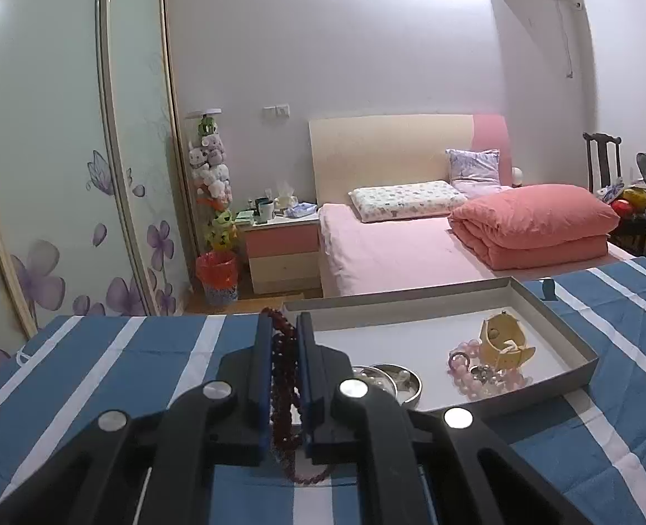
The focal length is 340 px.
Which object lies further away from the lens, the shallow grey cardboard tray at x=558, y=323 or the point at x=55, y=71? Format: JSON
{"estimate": "point at x=55, y=71"}
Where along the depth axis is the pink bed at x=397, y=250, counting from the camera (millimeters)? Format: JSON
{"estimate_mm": 1464}
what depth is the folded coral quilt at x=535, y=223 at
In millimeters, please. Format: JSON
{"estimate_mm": 1106}
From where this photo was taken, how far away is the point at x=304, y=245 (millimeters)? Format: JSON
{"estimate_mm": 2007}
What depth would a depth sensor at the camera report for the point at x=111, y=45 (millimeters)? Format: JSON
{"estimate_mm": 1118}
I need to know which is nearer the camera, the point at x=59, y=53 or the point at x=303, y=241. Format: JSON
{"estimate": "point at x=59, y=53"}
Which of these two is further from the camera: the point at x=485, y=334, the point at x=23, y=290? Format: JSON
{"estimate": "point at x=23, y=290"}
